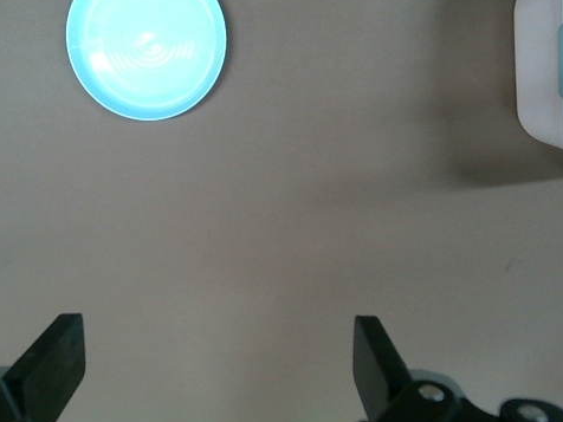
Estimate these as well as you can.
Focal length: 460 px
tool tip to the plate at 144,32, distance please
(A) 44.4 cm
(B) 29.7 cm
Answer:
A
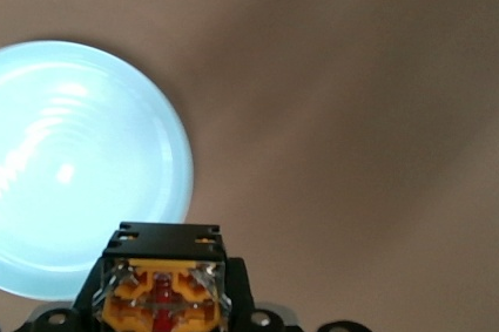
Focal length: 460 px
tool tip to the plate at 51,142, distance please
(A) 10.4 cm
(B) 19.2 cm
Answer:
B
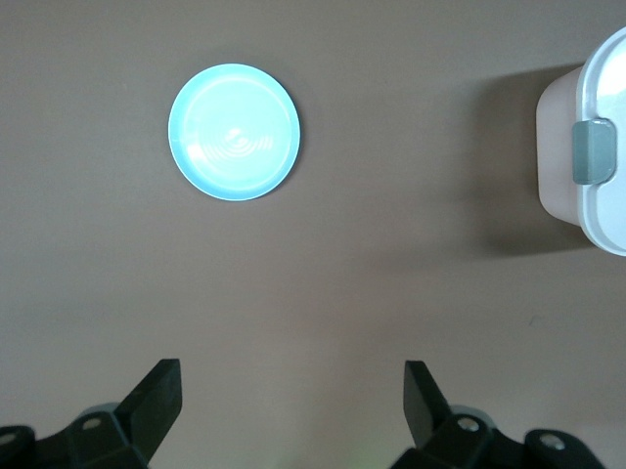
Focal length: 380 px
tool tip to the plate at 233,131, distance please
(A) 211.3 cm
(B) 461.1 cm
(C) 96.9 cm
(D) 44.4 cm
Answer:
D
